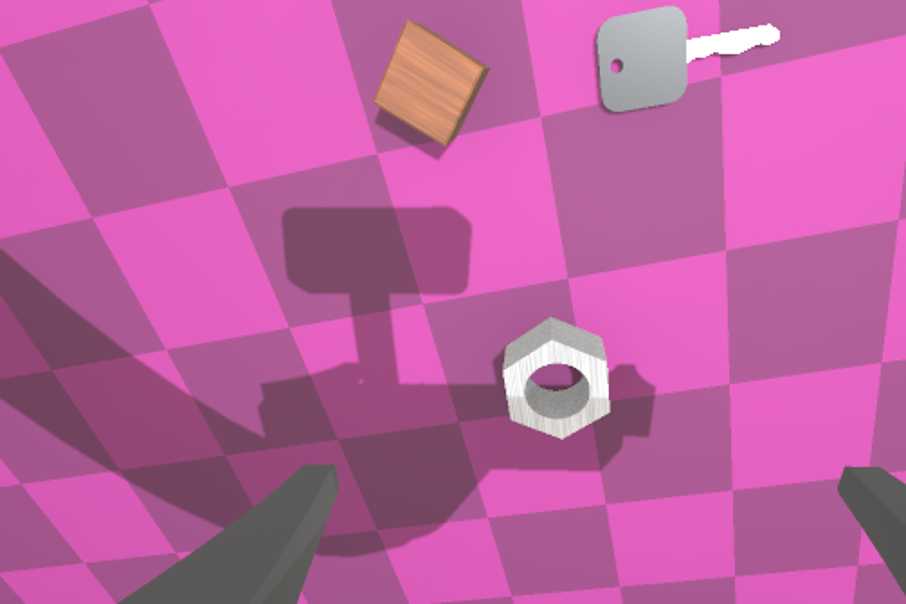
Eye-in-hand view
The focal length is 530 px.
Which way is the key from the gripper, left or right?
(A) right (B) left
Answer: A
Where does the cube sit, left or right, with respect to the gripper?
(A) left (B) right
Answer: A
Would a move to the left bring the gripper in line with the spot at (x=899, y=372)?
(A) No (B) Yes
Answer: A
